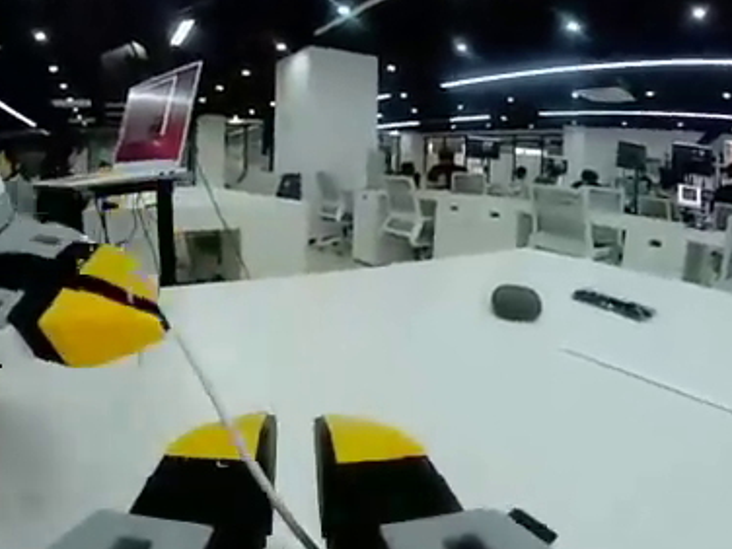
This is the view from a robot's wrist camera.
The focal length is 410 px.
closer one? point (287, 71) / point (452, 209) point (452, 209)
closer one? point (203, 318) / point (47, 26) point (203, 318)
closer one? point (468, 4) / point (341, 201) point (468, 4)
need distance point (341, 201) to point (47, 26) 11.9 feet
